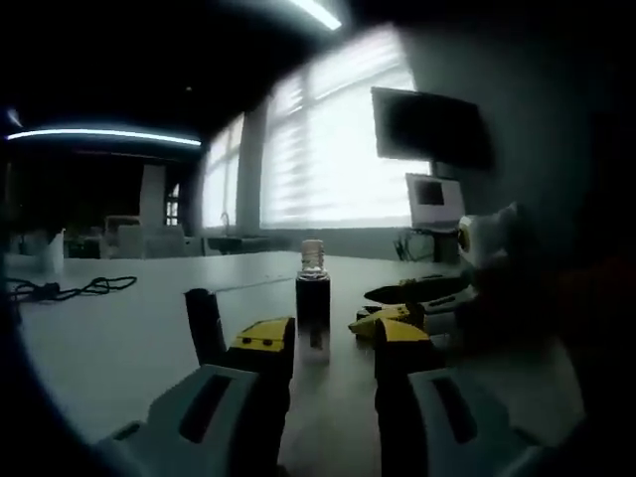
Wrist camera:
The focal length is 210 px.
**How far away from the viewer does pixel [293, 163] sit?
[A] 5.9ft
[B] 9.8ft
[C] 16.2ft
[D] 3.6ft**
[A] 5.9ft

**Compute the depth of pixel [331, 339] in camera coordinates.
[A] 1.8ft
[B] 1.2ft
[C] 0.8ft
[D] 0.5ft**
[C] 0.8ft

**Please report the distance between the lens and pixel [230, 118].
[A] 9.3ft
[B] 16.7ft
[C] 53.9ft
[D] 30.0ft**
[A] 9.3ft

**Between pixel [218, 140] and pixel [373, 228], which is nearer the lens?
[A] pixel [373, 228]
[B] pixel [218, 140]**
[A] pixel [373, 228]

